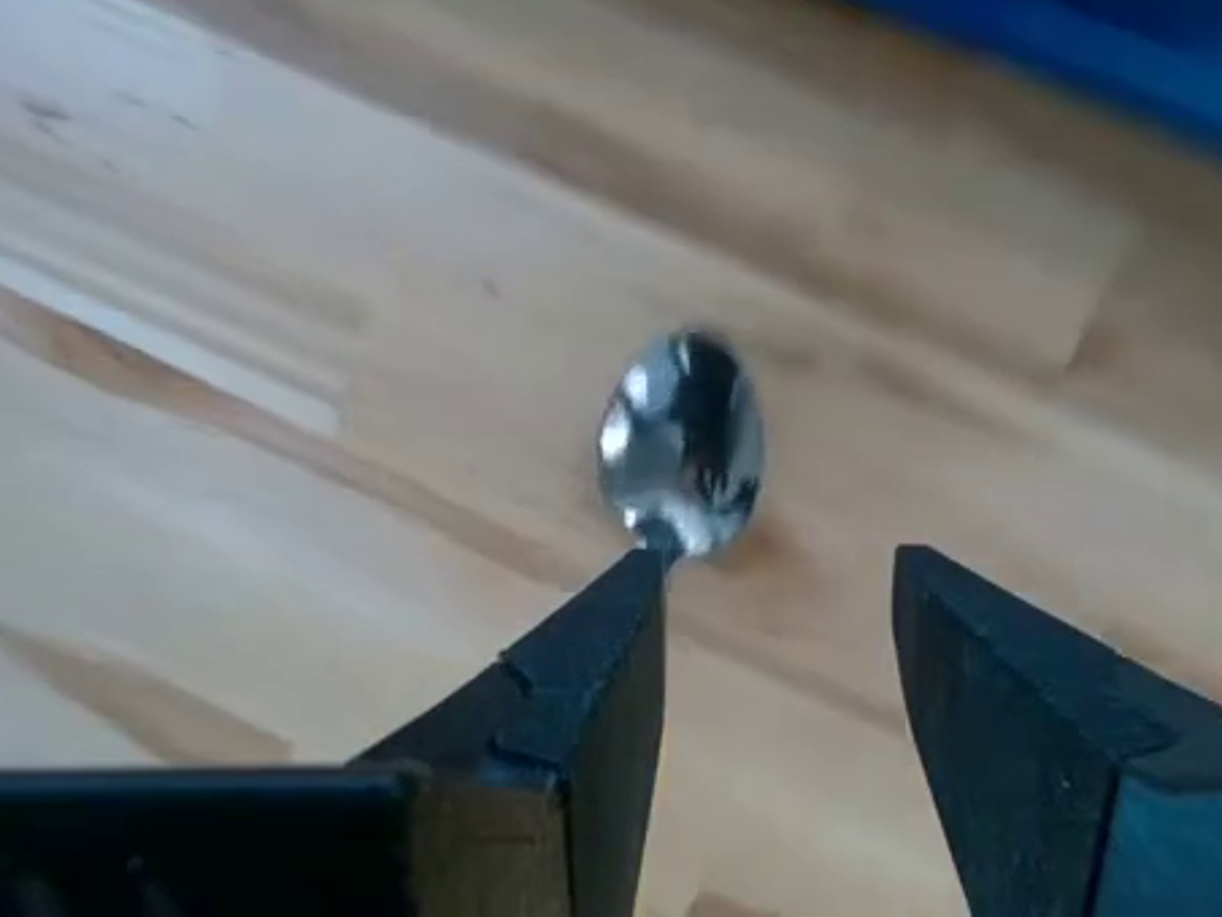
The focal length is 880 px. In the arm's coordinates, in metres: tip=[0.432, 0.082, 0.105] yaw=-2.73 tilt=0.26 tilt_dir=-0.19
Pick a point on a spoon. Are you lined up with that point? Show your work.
Spoon: pixel (679, 428)
Spot straight below the gripper: (849, 412)
Gap right in the picture ≈ -0.039 m
Gap up in the picture ≈ -0.002 m
Picture right, in the arm's axes = (cos(yaw), sin(yaw)) = (cos(-2.73), sin(-2.73)) = (-0.916, -0.400)
Picture up, in the arm's axes = (-sin(yaw), cos(yaw)) = (0.400, -0.916)
Move = gap right × picture right + gap up × picture up = -0.039 × (-0.916, -0.400) + (-0.002) × (0.400, -0.916) = (0.035, 0.017) m
Goal = tip + move = (0.432, 0.082) + (0.035, 0.017) = (0.467, 0.099) m
Distance to move = √(0.035² + 0.017²) = 0.039 m
Lined up (within 0.02 m)? 0.039 ≥ 0.02, so no
